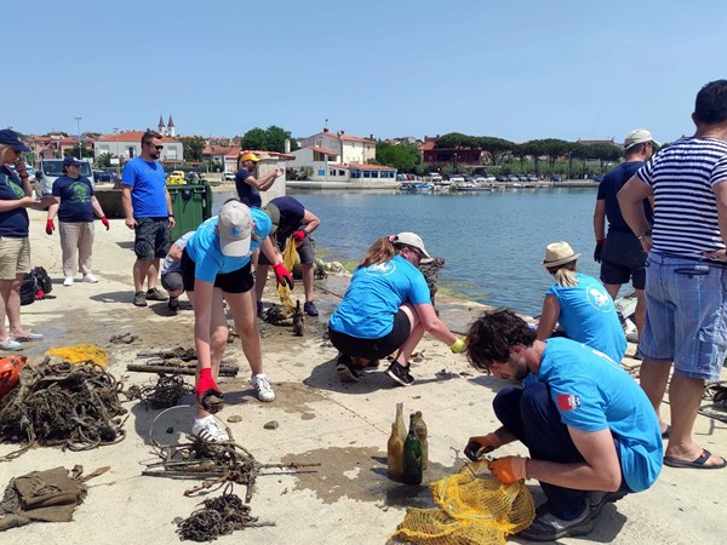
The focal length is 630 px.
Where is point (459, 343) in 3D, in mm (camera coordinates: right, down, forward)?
(664, 491, 4346)

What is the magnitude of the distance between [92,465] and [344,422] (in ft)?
5.34

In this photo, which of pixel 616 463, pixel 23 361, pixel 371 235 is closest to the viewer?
pixel 616 463

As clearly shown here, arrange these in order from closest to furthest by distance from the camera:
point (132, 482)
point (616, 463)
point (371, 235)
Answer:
point (616, 463) → point (132, 482) → point (371, 235)

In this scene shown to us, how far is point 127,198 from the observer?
7613mm

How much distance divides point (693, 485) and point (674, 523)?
1.69ft

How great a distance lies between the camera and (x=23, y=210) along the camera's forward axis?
5.65 m

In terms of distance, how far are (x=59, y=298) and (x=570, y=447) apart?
275 inches

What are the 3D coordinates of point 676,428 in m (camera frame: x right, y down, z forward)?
(1.87, 0.93, 3.78)

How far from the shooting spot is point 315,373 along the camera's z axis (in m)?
5.33

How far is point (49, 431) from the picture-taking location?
3816 millimetres

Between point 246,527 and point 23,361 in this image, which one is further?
point 23,361

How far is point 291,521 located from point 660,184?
2852mm

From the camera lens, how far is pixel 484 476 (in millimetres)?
3526

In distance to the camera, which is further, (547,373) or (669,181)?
(669,181)

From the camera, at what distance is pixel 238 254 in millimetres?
3752

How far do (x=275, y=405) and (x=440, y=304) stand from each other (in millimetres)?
4178

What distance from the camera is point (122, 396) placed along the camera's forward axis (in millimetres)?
4640

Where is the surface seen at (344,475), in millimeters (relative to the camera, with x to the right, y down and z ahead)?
(-108, 1155, 3544)

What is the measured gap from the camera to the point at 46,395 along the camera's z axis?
3.92m

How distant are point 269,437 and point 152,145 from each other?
4.82 metres

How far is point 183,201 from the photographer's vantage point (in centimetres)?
1196

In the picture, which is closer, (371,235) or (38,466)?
(38,466)
